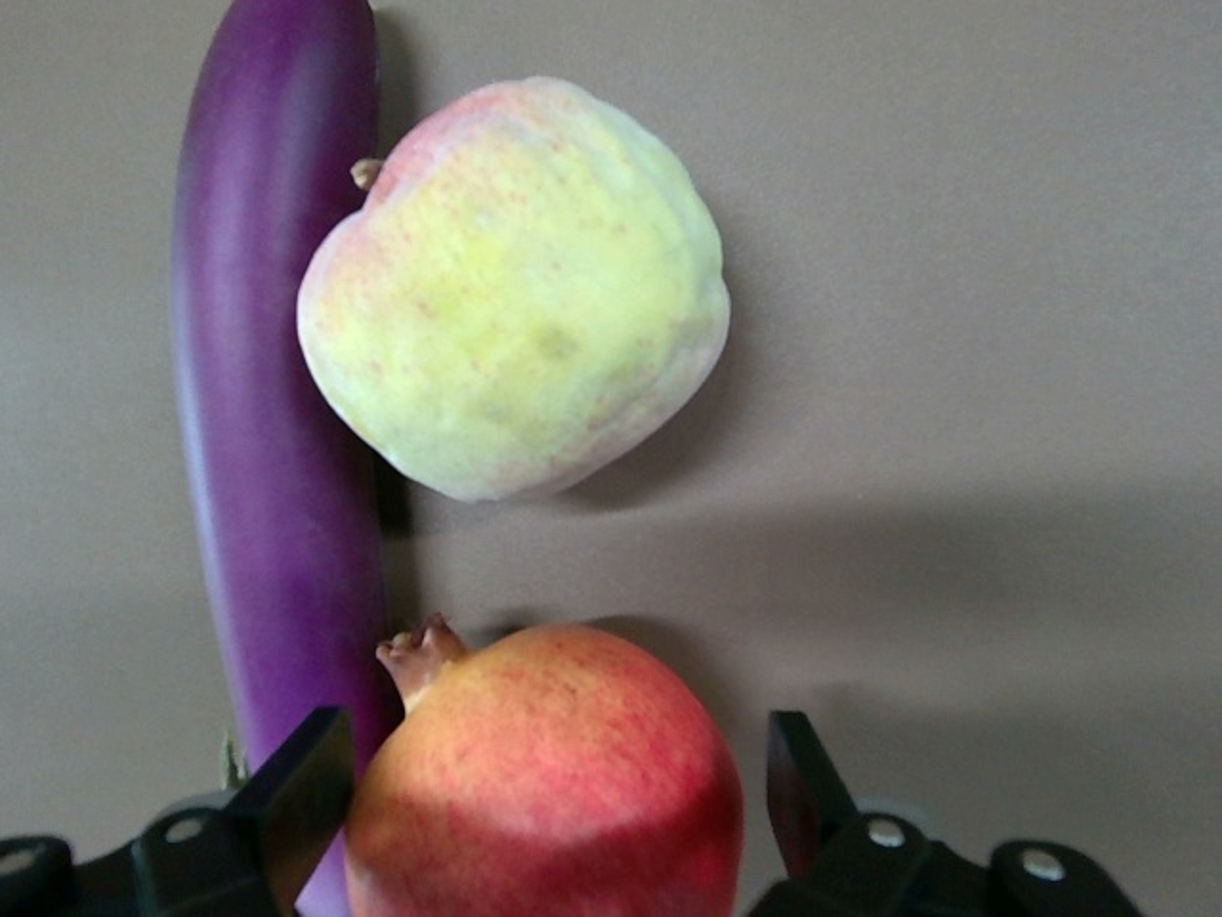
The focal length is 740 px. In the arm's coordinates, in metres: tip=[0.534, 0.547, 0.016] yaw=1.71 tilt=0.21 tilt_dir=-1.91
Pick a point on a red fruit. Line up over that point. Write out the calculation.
Red fruit: at (556, 774)
Spot straight below the gripper: (567, 730)
Error right in the image ≈ 0.009 m
Error up in the image ≈ 0.010 m (measured in the arm's xy plane; from this camera angle, the point appears below the landing spot)
Image right, in the arm's axes = (cos(yaw), sin(yaw)) = (cos(1.71), sin(1.71)) = (-0.139, 0.990)
Image up, in the arm's axes = (-sin(yaw), cos(yaw)) = (-0.990, -0.139)
Move = error right × image right + error up × image up = 0.009 × (-0.139, 0.990) + 0.010 × (-0.990, -0.139) = (-0.011, 0.008) m
New position = tip + move = (0.534, 0.547) + (-0.011, 0.008) = (0.523, 0.555) m
Distance to move = √((-0.011)² + 0.008²) = 0.014 m
Lined up to begin with (within 0.02 m)? 0.014 < 0.02, so yes
